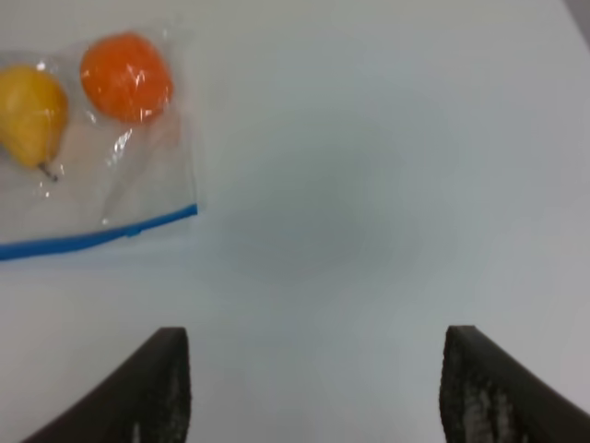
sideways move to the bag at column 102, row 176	left by 7 inches
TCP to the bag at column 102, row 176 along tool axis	14 inches
